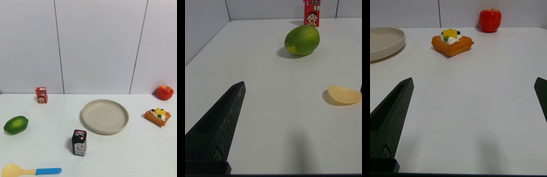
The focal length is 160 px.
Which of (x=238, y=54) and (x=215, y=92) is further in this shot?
(x=238, y=54)

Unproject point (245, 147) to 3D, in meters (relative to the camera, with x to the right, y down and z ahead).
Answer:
(-0.035, 0.075, 0.204)

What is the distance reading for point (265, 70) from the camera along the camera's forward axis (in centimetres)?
33.6

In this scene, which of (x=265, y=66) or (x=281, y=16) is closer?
(x=265, y=66)

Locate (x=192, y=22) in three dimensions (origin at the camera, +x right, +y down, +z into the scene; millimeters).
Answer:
(-194, -160, 398)

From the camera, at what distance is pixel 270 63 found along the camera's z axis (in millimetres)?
356

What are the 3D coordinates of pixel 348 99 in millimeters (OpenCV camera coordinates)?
(118, 18, 237)

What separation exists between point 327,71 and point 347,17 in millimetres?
386

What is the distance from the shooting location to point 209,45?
450 millimetres

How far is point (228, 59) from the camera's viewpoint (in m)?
0.385

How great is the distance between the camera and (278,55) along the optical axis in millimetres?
382

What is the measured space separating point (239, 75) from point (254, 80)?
3.8 centimetres

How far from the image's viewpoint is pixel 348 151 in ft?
0.605

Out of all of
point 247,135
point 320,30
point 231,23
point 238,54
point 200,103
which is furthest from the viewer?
point 231,23

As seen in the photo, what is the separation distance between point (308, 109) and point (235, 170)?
12.8 centimetres

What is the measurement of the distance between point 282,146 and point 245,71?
0.622 ft

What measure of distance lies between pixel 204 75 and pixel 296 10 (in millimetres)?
429

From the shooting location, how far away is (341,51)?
372 mm

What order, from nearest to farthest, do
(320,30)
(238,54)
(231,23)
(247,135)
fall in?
(247,135) → (238,54) → (320,30) → (231,23)

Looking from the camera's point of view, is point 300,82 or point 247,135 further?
point 300,82

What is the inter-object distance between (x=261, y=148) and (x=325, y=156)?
7.8 centimetres

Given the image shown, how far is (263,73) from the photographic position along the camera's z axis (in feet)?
1.081

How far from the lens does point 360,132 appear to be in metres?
0.202
